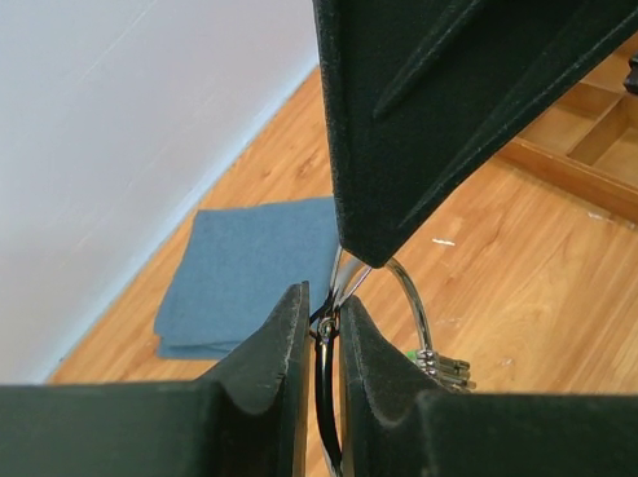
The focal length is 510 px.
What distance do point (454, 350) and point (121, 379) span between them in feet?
1.473

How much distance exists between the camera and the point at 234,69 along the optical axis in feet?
2.589

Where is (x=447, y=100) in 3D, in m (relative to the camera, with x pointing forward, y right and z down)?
(0.103, 0.026, -0.028)

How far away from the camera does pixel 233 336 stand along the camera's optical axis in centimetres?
58.2

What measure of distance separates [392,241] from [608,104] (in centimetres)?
45.8

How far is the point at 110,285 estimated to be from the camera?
78.7 cm

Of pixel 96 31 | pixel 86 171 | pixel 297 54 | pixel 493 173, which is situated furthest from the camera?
pixel 297 54

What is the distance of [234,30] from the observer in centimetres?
76.7

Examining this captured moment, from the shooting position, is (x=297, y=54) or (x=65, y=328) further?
(x=297, y=54)

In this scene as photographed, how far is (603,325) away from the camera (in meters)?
0.403

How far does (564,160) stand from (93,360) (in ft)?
2.145

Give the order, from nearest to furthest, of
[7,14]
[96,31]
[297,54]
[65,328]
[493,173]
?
1. [493,173]
2. [7,14]
3. [96,31]
4. [65,328]
5. [297,54]

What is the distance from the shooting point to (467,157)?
0.356 feet

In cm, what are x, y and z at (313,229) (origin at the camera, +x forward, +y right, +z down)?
(61.1, -0.6, -1.1)

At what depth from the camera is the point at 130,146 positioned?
2.413ft

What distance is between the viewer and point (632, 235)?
429mm

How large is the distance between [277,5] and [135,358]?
56.9 cm

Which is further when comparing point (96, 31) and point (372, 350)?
point (96, 31)

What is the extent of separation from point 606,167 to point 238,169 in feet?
1.689

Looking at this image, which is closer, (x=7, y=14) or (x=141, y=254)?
(x=7, y=14)

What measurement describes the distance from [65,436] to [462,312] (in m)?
0.469

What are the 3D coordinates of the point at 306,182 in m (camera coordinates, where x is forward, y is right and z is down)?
(0.695, -0.018, -0.076)

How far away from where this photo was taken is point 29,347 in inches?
29.48
